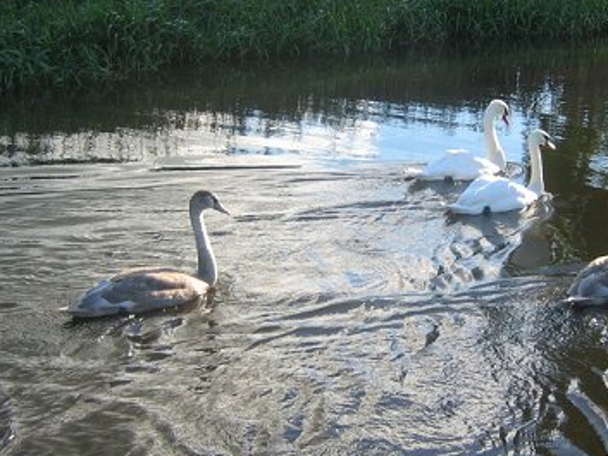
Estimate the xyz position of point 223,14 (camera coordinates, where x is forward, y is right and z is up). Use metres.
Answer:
(21.10, -1.59, 4.21)

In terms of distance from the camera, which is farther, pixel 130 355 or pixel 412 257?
pixel 412 257

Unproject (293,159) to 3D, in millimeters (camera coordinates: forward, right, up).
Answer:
(13491, -126, 872)

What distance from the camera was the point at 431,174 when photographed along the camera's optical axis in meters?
12.4

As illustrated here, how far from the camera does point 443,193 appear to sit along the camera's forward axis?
12097mm

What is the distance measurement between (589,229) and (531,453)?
5.00m

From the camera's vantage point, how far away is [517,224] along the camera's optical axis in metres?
11.1

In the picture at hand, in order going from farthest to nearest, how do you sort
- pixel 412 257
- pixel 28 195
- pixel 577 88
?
pixel 577 88, pixel 28 195, pixel 412 257

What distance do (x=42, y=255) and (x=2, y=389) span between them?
109 inches

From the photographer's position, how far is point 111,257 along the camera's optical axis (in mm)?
9980

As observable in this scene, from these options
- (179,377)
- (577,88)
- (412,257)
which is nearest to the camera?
(179,377)

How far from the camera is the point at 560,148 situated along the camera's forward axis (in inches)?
560

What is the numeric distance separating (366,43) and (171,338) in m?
14.3

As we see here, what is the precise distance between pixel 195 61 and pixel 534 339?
532 inches

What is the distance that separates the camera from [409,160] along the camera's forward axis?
13.6m

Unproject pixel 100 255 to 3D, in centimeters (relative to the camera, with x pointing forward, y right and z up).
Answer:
(1001, -186, -25)

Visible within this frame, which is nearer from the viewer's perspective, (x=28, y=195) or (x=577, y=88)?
(x=28, y=195)

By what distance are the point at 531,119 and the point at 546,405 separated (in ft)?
32.3

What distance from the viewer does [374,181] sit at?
41.0 feet

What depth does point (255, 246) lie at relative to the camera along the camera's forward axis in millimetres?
10311

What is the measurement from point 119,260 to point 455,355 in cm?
357

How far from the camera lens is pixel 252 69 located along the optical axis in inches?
797

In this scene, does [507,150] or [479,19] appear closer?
[507,150]
